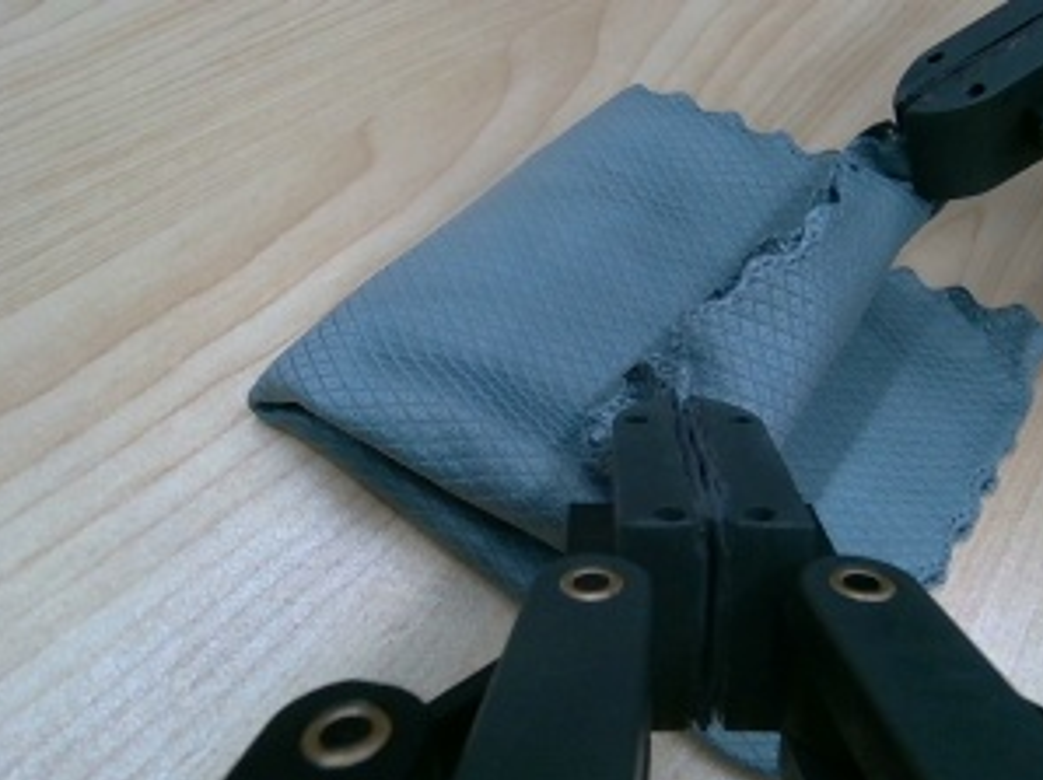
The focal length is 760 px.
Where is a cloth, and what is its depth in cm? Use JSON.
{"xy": [565, 330], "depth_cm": 13.7}
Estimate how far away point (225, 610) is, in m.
0.119
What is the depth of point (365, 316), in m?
0.124
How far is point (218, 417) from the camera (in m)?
0.136
